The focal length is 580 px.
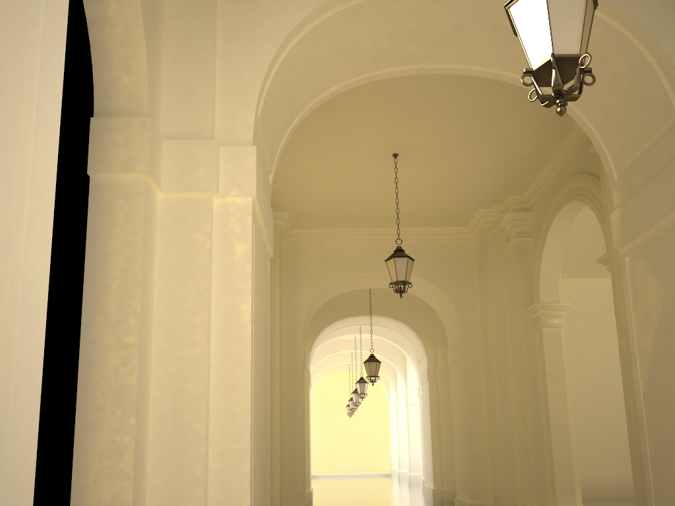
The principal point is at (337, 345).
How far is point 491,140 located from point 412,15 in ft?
14.9

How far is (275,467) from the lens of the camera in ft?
37.7

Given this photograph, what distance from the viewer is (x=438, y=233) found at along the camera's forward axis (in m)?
13.3

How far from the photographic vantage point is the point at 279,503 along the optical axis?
447 inches

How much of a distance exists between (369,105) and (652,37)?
4.36m

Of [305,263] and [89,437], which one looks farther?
[305,263]

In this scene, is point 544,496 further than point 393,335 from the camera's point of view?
No

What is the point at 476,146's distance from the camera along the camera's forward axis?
973 cm

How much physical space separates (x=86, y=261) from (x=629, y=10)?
4839mm

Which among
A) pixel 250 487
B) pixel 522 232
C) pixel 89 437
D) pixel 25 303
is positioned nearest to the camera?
pixel 25 303

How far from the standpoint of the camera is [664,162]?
514 cm

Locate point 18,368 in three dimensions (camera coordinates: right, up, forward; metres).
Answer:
(-0.59, -0.04, 1.06)

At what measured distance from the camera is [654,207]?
5.24m

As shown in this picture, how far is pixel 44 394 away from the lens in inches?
133

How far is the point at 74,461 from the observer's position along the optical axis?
12.3 ft

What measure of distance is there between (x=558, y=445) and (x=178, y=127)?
8756 millimetres

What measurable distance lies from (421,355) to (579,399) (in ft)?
16.0

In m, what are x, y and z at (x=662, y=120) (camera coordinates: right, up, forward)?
(2.87, 1.99, 5.10)

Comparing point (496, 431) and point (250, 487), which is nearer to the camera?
point (250, 487)

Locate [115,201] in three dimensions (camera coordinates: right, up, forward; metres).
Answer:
(-1.56, 1.01, 4.07)

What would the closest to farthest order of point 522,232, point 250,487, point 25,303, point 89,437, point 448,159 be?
1. point 25,303
2. point 89,437
3. point 250,487
4. point 448,159
5. point 522,232

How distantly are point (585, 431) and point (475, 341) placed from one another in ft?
21.5

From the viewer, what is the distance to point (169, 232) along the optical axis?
14.3 feet
